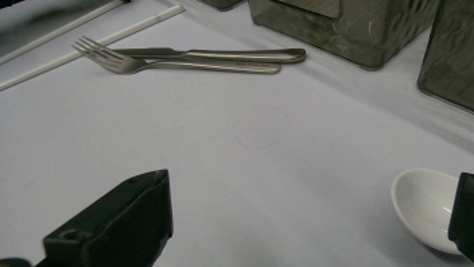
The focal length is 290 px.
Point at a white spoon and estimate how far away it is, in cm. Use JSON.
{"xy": [423, 188], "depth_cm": 14.7}
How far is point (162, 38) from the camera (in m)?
0.303
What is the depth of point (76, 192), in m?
0.190
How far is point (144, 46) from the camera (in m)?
0.297
